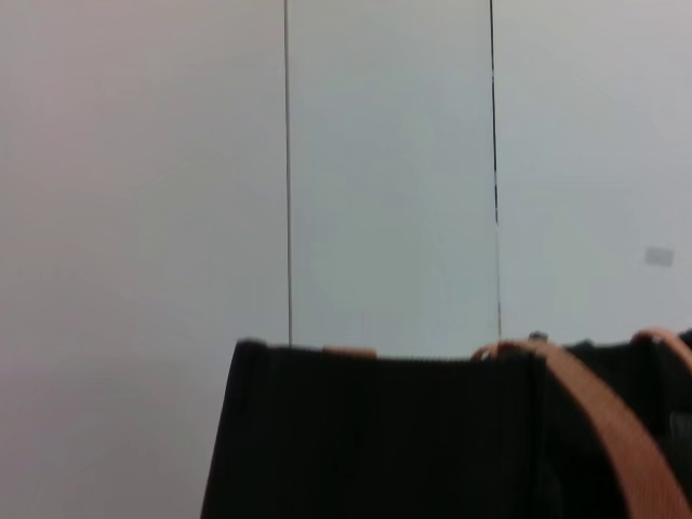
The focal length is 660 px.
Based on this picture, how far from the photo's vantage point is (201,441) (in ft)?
1.715

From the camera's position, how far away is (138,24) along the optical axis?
493mm

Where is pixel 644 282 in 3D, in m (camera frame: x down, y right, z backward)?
(0.025, 0.372, -0.808)

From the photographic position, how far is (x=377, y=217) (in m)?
0.712

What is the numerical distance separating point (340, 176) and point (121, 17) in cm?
25.8

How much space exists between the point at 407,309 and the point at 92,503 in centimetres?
40.0

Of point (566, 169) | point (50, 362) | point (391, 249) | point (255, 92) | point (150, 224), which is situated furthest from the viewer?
point (566, 169)

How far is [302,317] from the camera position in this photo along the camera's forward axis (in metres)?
0.616

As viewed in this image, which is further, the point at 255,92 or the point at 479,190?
the point at 479,190

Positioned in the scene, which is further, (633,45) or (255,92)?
(633,45)

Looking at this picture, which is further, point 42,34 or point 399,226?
point 399,226

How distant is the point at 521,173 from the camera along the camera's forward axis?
2.935 ft

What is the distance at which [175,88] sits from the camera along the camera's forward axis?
0.515m

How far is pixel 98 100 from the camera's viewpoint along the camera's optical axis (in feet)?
1.529

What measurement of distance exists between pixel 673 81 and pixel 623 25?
9.6 cm

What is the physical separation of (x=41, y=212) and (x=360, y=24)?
1.332ft

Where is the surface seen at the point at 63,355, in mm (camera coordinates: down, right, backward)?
(61, -182, -440)

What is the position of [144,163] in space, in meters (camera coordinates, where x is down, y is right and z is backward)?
(-0.073, -0.144, -0.491)

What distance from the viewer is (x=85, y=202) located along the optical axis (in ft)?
1.494

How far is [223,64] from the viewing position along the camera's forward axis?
21.75 inches

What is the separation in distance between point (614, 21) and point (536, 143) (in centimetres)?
17.2

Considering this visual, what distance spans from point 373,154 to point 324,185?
0.295ft

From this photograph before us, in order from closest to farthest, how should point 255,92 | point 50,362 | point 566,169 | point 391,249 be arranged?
point 50,362
point 255,92
point 391,249
point 566,169
